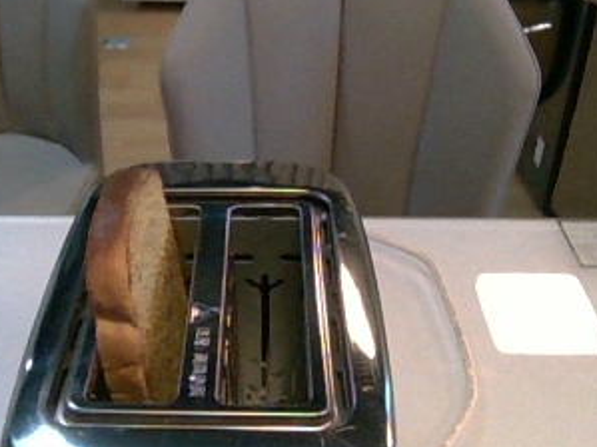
Query: Point column 252, row 26 or point column 538, row 418: which one is farther away from the camera?
A: point column 252, row 26
B: point column 538, row 418
Result: A
Query: Looking at this photo, would you say point column 182, row 124 is nearer to the camera than point column 556, row 328?
A: Yes
B: No
Result: B
Query: Tell me the distance between the camera and point column 408, row 274.
A: 69.5 centimeters
B: 39.1 centimeters
C: 123.4 centimeters
Result: A
Query: i need the depth for point column 66, row 340
A: 135.0 centimeters
B: 67.2 centimeters
C: 33.5 centimeters
D: 271.3 centimeters
Result: C
Query: What distance separates point column 8, row 72 from the camera?
A: 86.0 centimeters
B: 143.9 centimeters
C: 240.5 centimeters
Result: B
Query: Report the point-to-point distance between point column 538, row 418 and point column 66, row 340.
A: 36.1 centimeters
B: 11.9 centimeters
C: 62.9 centimeters
D: 20.7 centimeters
Result: A
Query: What's the distance between point column 408, row 274 and point column 556, row 328?
A: 8.6 centimeters
B: 18.3 centimeters
C: 12.5 centimeters
D: 5.9 centimeters
Result: C
